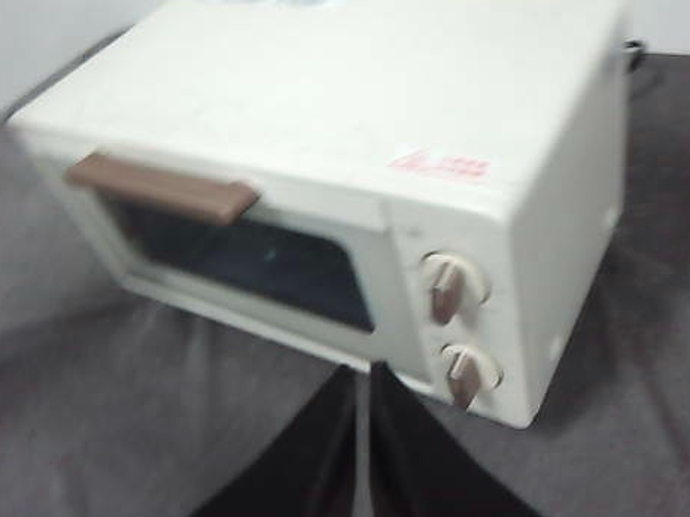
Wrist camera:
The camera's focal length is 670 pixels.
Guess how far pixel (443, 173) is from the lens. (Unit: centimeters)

31.7 cm.

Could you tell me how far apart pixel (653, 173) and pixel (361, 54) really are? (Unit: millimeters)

304 mm.

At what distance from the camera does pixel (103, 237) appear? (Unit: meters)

0.547 m.

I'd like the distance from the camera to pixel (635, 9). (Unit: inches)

26.3 in.

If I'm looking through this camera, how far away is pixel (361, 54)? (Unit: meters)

0.421 m.

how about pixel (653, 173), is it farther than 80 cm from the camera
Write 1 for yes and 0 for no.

0

